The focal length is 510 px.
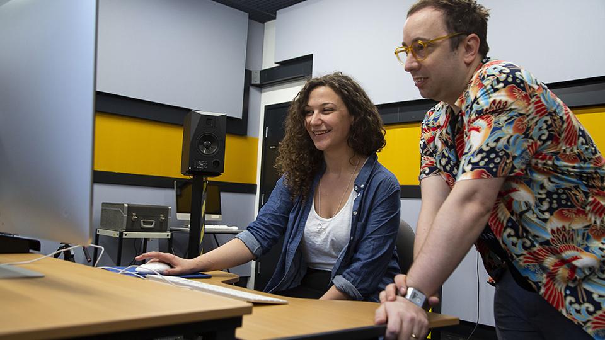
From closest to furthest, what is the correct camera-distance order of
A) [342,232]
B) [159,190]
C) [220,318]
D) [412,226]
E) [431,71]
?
[220,318]
[431,71]
[342,232]
[412,226]
[159,190]

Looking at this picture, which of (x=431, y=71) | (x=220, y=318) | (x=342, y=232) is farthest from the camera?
(x=342, y=232)

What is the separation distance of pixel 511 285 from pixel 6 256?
4.52 feet

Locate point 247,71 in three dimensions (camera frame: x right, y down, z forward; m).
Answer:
(-0.63, -1.14, 5.96)

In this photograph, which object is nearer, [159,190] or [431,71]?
[431,71]

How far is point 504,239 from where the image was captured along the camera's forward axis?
4.03ft

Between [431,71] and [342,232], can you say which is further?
[342,232]

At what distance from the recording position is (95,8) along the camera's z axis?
2.84ft

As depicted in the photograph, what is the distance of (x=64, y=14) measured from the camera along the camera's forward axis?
0.92m

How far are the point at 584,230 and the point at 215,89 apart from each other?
474 cm

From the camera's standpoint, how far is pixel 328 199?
195cm

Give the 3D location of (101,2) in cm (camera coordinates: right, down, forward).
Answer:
(-180, -150, 458)

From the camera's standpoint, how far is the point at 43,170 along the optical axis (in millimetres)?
912

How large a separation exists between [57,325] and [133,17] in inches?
187

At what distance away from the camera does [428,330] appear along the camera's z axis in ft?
3.67

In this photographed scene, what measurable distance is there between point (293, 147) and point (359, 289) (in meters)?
0.70

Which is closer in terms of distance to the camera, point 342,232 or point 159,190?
point 342,232

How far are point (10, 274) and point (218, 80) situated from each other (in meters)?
4.72

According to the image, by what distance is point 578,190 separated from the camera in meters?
1.19

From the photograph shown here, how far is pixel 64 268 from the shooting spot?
118 centimetres

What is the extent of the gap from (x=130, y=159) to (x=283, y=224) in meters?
3.36

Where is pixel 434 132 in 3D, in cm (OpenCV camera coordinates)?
(38, -11, 147)

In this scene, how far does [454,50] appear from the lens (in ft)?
4.35
